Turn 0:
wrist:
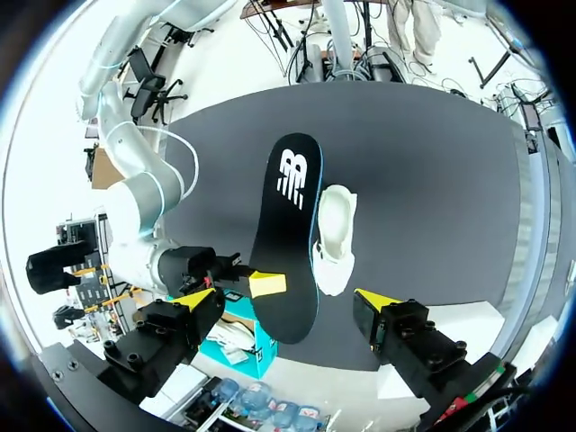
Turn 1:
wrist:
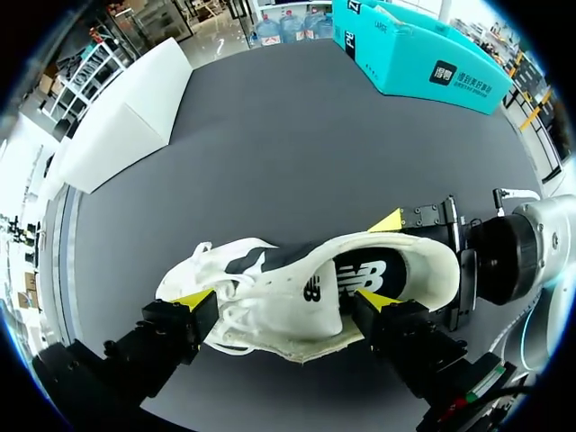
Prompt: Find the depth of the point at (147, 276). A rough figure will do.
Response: 234 mm

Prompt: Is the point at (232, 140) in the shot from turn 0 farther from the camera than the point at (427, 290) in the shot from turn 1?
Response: yes

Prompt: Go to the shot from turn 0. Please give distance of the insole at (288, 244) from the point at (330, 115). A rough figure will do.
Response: 447 mm

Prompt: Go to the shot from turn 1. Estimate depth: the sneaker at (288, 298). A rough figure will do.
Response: 107 mm

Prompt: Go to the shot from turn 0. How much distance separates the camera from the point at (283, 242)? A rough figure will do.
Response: 200 mm

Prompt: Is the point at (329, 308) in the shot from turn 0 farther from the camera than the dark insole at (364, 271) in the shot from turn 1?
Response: yes

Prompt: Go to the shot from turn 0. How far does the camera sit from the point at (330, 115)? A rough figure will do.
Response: 477 mm

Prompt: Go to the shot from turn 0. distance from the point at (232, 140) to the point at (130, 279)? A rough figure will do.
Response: 527 mm

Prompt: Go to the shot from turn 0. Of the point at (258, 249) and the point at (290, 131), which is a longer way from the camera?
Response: the point at (290, 131)

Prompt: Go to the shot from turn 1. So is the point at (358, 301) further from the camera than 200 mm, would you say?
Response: no

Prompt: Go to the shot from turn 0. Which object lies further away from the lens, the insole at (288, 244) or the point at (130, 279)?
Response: the point at (130, 279)

